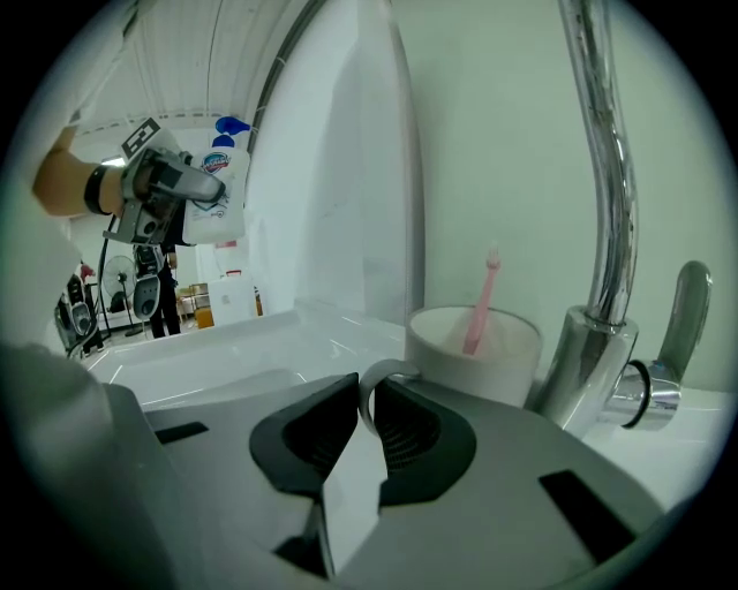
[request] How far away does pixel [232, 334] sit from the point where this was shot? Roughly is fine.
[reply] 31 centimetres
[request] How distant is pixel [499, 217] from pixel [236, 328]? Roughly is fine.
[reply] 53 centimetres
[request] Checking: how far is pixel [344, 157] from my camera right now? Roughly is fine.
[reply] 28 centimetres
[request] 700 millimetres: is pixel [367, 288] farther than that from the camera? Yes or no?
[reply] no
